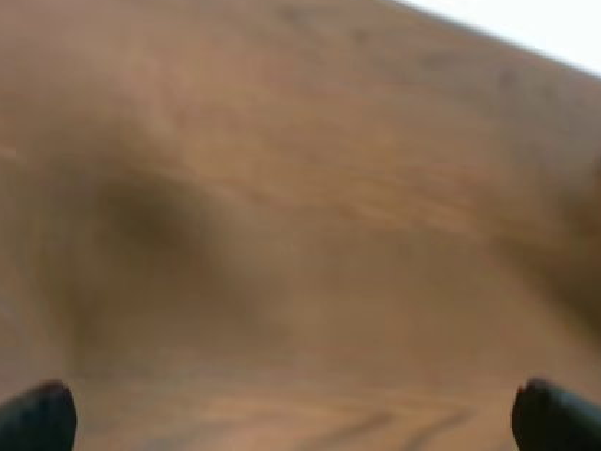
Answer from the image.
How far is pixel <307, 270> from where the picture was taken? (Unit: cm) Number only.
40.7
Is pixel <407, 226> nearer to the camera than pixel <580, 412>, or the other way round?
pixel <580, 412>
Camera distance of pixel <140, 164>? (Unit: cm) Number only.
38.3
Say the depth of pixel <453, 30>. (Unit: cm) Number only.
67.3
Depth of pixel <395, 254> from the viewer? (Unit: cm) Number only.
45.5
